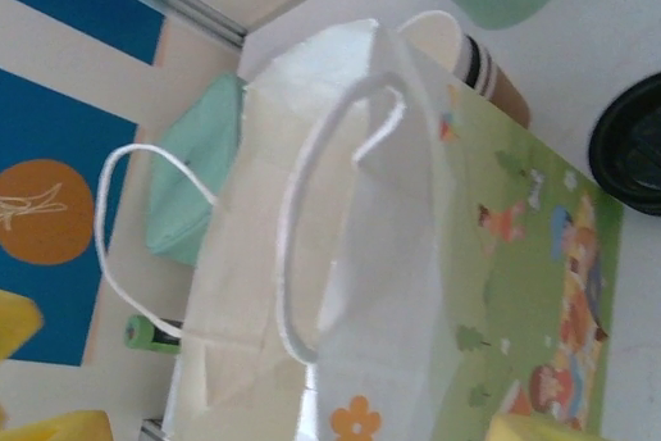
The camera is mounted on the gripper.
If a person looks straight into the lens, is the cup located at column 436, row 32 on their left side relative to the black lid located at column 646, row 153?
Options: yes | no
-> no
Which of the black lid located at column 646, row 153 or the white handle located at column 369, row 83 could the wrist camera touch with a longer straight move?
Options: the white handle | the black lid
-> the black lid
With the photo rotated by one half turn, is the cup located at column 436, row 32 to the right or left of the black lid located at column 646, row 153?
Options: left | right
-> right
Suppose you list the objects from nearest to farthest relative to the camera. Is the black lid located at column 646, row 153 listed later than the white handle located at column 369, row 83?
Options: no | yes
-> yes
